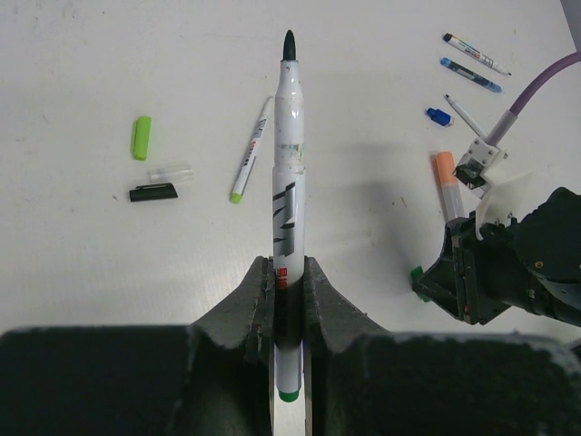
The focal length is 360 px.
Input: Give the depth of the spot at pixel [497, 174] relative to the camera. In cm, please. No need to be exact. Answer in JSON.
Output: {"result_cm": 29}
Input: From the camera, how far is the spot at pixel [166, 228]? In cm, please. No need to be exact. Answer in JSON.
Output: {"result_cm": 33}
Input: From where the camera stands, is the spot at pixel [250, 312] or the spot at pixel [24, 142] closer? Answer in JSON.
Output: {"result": "spot at pixel [250, 312]"}
